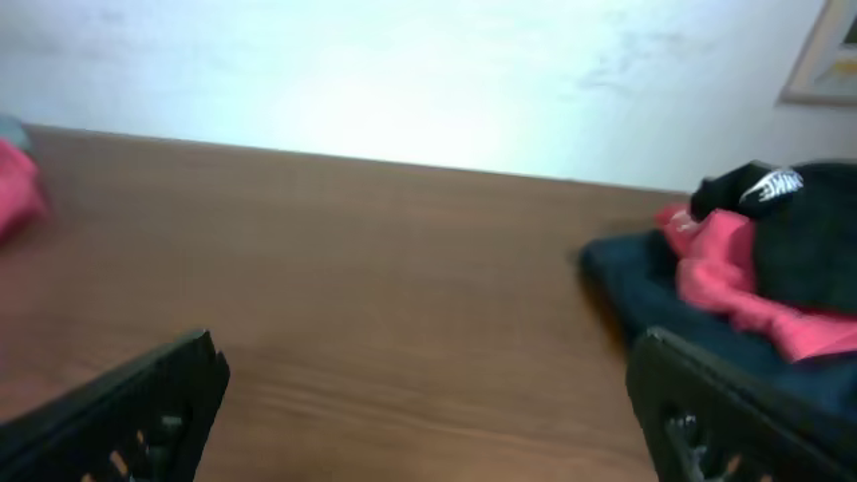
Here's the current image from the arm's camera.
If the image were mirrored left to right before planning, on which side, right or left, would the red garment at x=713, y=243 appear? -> Left
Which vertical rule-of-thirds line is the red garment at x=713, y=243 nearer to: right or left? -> Right
